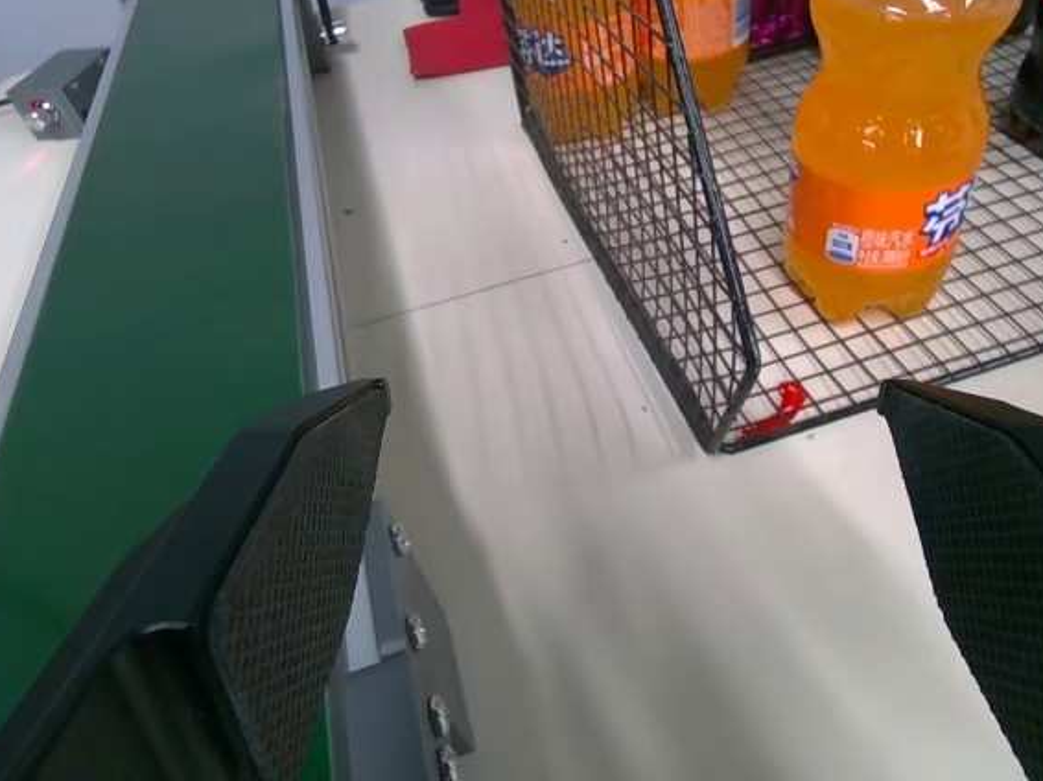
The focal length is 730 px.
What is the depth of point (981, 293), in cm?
28.8
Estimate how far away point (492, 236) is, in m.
0.35
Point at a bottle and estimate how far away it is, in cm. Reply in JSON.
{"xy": [890, 139], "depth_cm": 22.8}
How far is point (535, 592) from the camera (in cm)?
22.0
